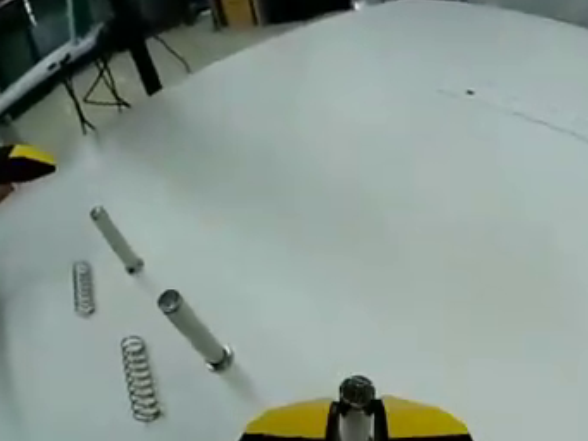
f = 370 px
**Question:** Find the distance between pixel (261, 390) and the camera. Report lengths in centimetres.
**Answer:** 17.0

**Question:** Which is farther from the spot the photo was taken from, pixel (288, 350) or pixel (83, 212)?
**Answer:** pixel (83, 212)

**Question:** What's the camera's distance to pixel (126, 398)? Report lengths in centimetres.
**Answer:** 18.0

**Question:** Depth estimate for pixel (571, 290), please. Report lengths in centimetres.
**Answer:** 16.3

**Question:** Next, the distance between pixel (550, 185) and pixel (83, 212). Report lengths in centimetres.
**Answer:** 44.4

**Question:** Identify whichever of pixel (504, 379) and pixel (550, 185) lies farther from the camera.
**Answer:** pixel (550, 185)

